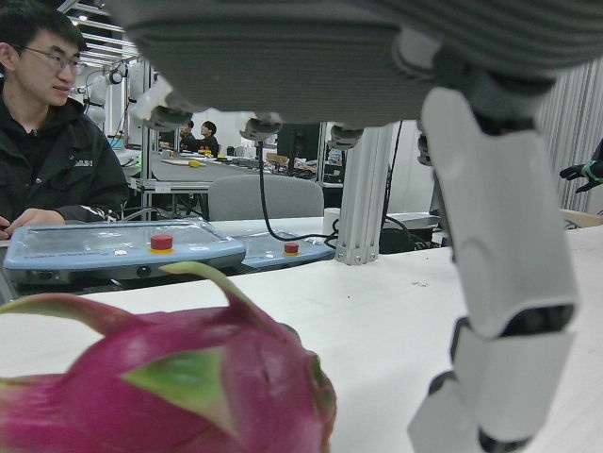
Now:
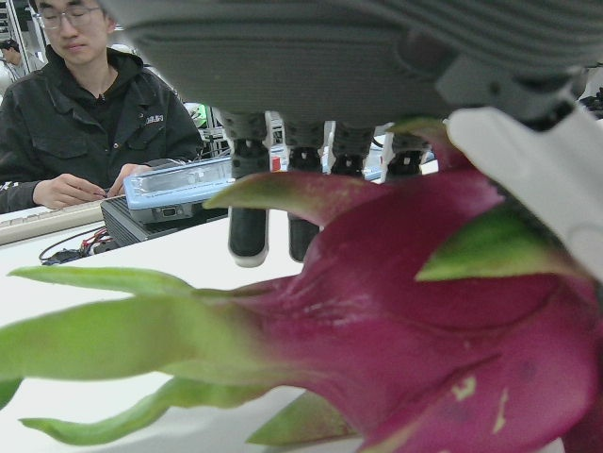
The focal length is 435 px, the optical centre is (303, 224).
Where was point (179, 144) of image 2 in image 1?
[104, 192]
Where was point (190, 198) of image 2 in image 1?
[71, 265]
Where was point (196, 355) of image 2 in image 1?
out of view
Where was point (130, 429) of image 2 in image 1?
out of view
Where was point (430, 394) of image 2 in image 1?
out of view
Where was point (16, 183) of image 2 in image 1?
out of view
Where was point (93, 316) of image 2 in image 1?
out of view
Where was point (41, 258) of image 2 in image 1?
out of view
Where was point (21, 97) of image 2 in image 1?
out of view
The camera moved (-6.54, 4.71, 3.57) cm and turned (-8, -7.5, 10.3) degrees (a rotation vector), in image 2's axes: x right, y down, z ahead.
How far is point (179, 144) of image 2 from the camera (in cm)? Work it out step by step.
Same point in image 1: (104, 192)
Lens distortion: small
Corrected for the turn = (104, 192) rotated by (8, 7.5, -10.3) degrees = (159, 164)
Shift in x = 159 - 179 = -20 px
Pixels from centre = 159 - 303 = -144 px
Depth = (focal length * move right - pixels from centre * move ahead) / shift = (435 * (-6.54) - (-144) * 3.57) / (-20) = (-2844.9 - (-514.08)) / (-20) = -2330.82 / (-20) = 116.5 cm
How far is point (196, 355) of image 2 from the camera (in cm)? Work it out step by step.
Same point in image 1: out of view, so can't triangulate
Depth ~ 9.6 cm
